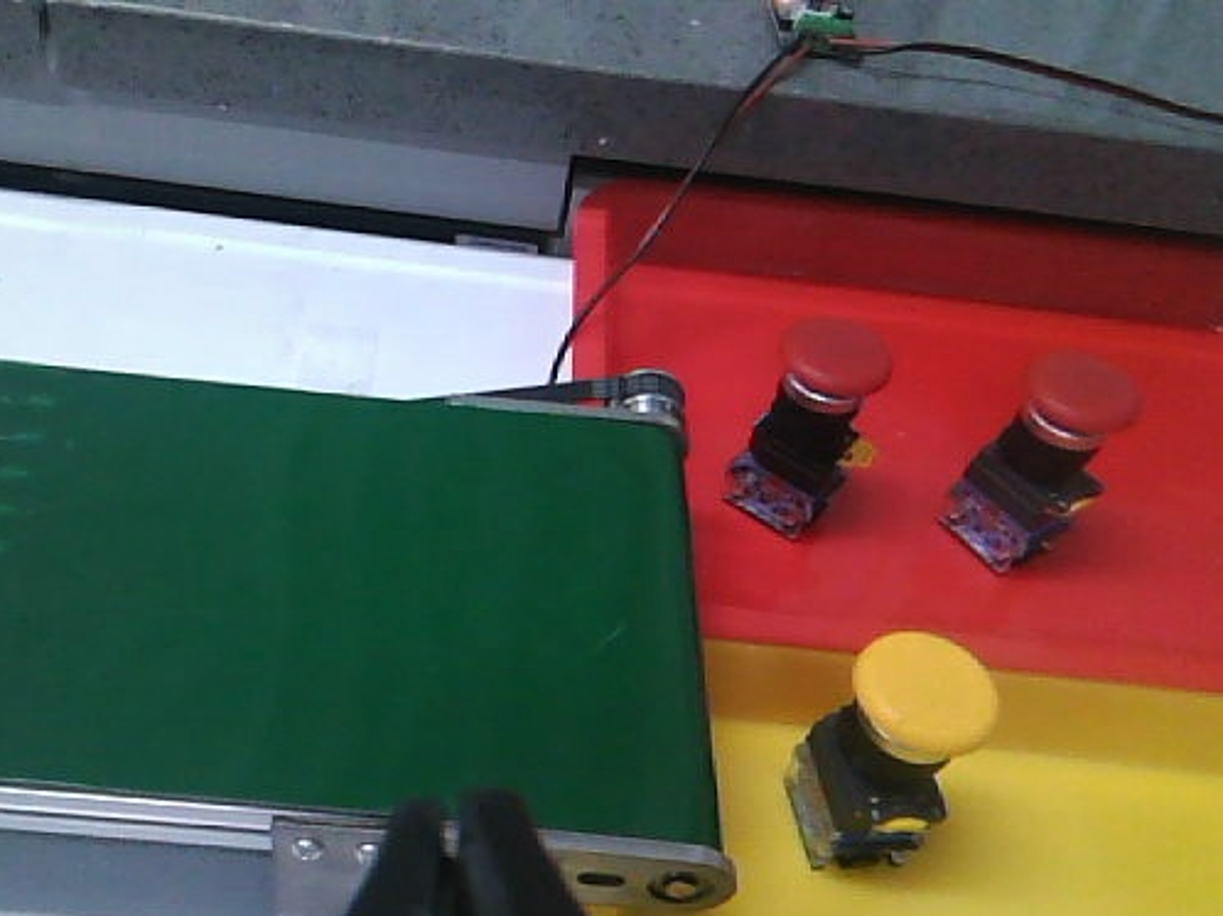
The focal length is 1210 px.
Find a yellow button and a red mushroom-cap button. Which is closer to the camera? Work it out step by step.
Yellow button: at (927, 698), depth: about 31.9 cm
Red mushroom-cap button: at (838, 357), depth: about 40.7 cm
Depths: 31.9 < 40.7
Closer: yellow button
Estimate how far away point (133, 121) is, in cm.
53.0
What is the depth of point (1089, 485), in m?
0.426
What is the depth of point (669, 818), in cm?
29.9
